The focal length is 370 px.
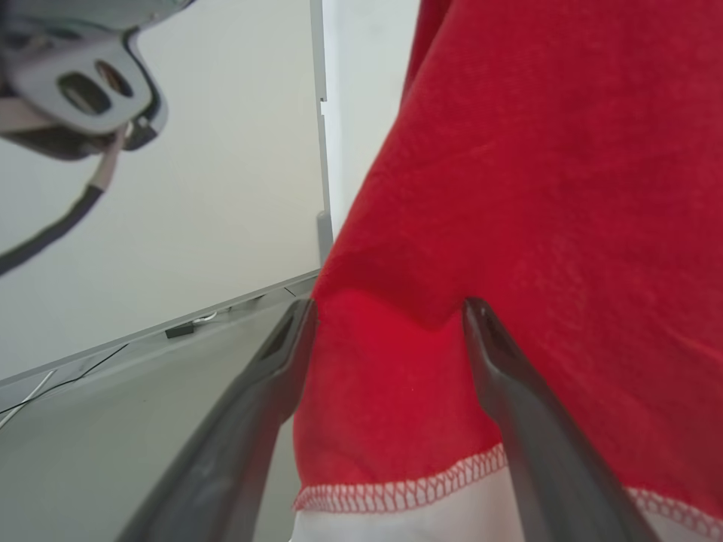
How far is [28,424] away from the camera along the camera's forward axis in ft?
2.310

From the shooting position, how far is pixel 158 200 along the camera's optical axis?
0.761 metres

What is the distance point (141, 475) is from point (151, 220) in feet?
1.533

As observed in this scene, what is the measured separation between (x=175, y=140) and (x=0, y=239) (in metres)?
0.327

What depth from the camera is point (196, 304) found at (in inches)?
34.87

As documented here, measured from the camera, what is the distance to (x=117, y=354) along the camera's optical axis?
0.877m

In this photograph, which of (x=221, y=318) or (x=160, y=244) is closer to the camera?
(x=160, y=244)

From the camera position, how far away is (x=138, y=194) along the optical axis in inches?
29.04

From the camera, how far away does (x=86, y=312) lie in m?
0.757

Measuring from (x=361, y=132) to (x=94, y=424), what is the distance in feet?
2.636

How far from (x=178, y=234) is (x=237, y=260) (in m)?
0.137

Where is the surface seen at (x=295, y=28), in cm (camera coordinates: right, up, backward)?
(-13.1, 49.3, -78.9)

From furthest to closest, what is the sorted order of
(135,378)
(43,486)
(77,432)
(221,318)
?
(221,318), (135,378), (77,432), (43,486)

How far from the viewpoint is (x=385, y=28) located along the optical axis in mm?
715

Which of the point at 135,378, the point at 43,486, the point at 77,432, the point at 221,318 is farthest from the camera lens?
the point at 221,318

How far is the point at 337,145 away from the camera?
0.925m

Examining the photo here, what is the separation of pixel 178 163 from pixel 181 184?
3.9cm

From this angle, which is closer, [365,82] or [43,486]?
[43,486]

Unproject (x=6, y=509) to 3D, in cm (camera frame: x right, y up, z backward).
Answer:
(-54.3, -36.1, -55.0)

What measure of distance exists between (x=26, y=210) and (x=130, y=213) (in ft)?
0.490

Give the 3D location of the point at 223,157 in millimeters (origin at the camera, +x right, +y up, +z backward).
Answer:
(-279, 230, -798)

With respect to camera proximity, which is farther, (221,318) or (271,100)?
(221,318)

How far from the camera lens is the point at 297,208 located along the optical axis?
0.929 meters
